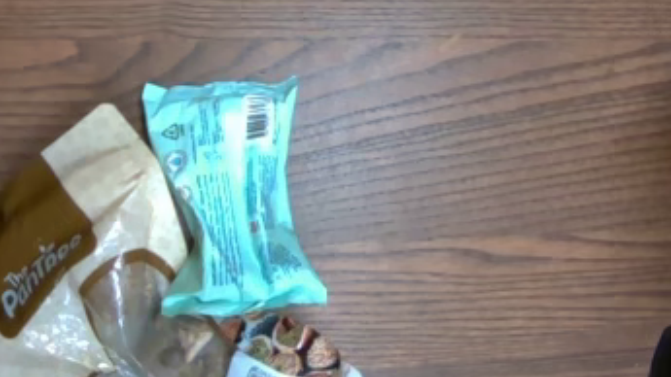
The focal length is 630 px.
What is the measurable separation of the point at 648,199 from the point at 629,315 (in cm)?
7.4

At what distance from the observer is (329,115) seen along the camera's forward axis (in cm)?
36.8

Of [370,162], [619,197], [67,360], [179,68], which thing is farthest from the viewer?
[619,197]

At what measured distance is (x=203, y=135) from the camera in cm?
33.2

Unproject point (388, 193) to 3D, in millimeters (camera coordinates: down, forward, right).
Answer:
(2, 376, 30)

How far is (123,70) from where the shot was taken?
34.5 centimetres

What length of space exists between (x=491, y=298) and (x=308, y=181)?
0.13 meters

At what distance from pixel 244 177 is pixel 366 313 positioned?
111 mm

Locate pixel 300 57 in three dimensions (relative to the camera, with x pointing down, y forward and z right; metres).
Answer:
(-0.077, 0.365, -0.021)

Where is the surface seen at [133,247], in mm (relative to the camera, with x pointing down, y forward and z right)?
(29, 315, -102)

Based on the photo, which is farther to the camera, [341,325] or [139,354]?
[341,325]

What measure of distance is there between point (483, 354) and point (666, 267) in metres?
0.13

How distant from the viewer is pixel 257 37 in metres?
0.36

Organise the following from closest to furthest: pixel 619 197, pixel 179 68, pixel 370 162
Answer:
1. pixel 179 68
2. pixel 370 162
3. pixel 619 197

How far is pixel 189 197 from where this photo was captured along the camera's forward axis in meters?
0.33

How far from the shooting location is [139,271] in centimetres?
31.7

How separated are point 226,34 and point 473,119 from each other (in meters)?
0.16

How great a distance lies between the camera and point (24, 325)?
0.31 metres

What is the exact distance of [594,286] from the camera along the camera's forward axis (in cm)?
40.2

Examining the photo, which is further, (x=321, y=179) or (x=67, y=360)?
(x=321, y=179)

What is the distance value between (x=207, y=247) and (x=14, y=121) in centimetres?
12.8

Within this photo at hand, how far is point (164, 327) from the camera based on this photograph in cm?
32.9

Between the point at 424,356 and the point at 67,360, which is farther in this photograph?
the point at 424,356
